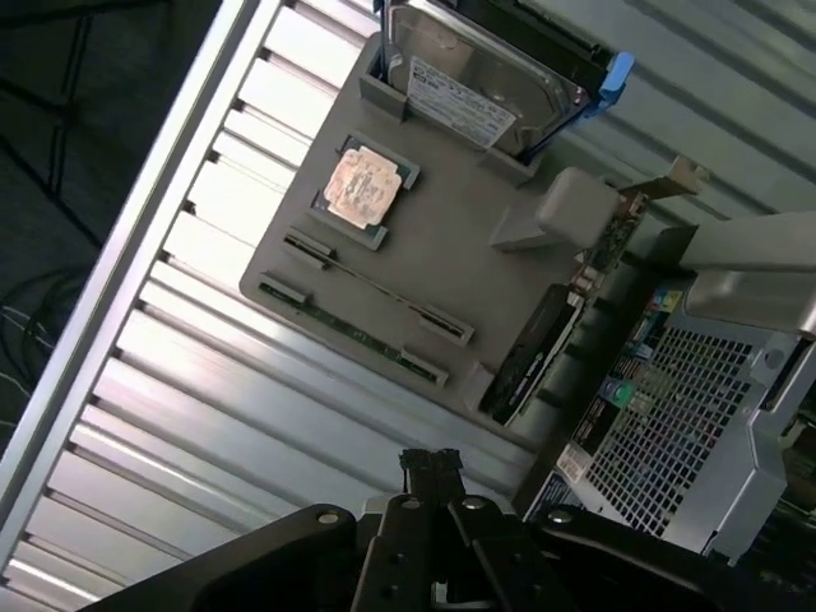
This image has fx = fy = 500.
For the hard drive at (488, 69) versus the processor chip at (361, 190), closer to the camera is the hard drive.
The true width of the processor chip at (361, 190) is 4.3 cm.
